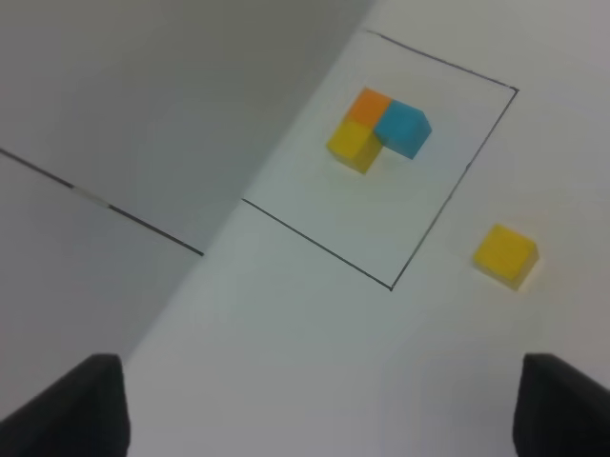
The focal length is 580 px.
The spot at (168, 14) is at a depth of 535 mm.
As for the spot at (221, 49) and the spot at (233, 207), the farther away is the spot at (233, 207).
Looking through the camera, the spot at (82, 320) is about 625 mm away.
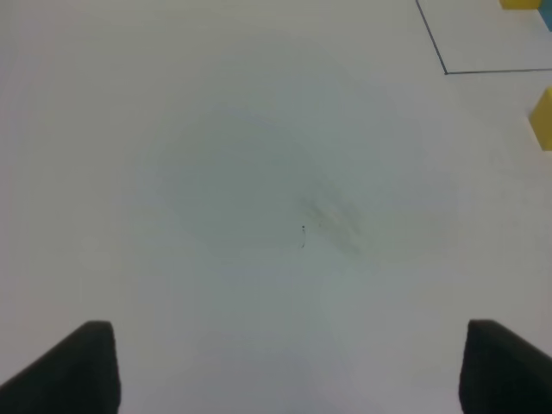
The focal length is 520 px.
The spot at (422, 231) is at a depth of 421 mm.
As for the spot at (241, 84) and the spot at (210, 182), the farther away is the spot at (241, 84).
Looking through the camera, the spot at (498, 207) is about 436 mm away.
